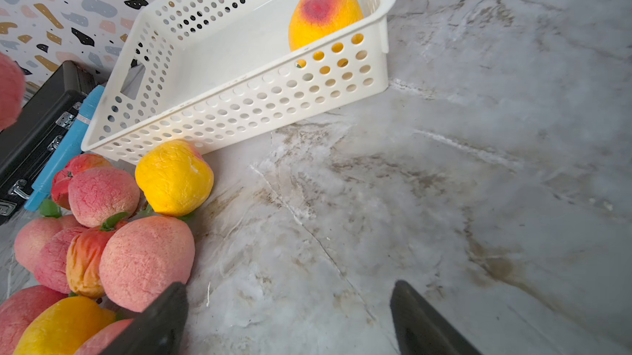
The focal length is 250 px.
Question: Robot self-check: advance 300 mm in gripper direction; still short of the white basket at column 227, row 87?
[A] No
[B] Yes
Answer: [A]

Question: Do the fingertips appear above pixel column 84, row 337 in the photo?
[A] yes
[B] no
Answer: [A]

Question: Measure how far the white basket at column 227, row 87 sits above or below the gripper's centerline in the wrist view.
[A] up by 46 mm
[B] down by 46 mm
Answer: [A]

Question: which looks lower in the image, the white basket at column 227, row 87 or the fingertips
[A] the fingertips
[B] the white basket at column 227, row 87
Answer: [A]

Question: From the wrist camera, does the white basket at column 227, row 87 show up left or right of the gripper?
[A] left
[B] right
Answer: [A]

